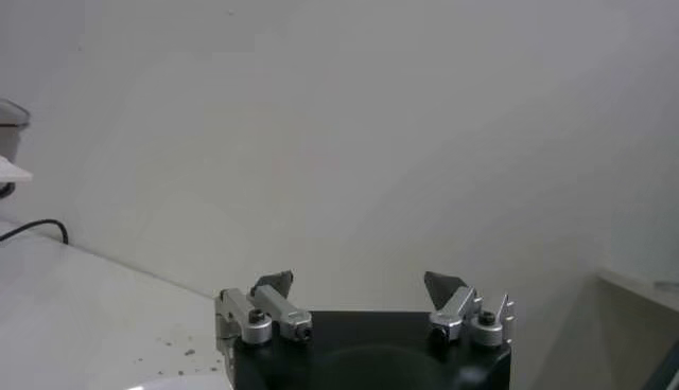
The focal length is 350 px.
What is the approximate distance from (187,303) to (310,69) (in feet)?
1.382

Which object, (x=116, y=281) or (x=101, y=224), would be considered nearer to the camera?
(x=116, y=281)

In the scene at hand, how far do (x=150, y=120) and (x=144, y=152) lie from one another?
5.4 cm

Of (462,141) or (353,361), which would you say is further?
(462,141)

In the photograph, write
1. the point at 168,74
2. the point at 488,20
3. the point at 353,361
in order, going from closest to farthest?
1. the point at 353,361
2. the point at 488,20
3. the point at 168,74

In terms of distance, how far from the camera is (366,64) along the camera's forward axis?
53.9 centimetres

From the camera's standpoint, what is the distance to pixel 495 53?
0.521 m

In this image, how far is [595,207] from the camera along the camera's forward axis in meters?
0.537

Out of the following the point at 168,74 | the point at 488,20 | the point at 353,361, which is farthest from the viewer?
the point at 168,74

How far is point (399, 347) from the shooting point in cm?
14.0

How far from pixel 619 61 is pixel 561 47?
0.086 metres

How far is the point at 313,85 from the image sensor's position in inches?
21.65

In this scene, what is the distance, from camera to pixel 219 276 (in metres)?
0.592

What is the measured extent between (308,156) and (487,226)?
308mm

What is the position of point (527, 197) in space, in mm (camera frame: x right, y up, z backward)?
(290, -2, -543)

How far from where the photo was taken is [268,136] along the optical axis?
1.849ft

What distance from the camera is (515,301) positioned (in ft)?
1.866

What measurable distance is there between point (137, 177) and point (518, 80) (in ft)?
2.078

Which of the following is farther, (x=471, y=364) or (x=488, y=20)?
(x=488, y=20)

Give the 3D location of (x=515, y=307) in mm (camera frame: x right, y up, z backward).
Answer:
(284, -184, -570)

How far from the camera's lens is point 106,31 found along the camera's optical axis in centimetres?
57.4

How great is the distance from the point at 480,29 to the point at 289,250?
17.98 inches

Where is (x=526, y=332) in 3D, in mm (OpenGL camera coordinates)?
(305, -226, -573)
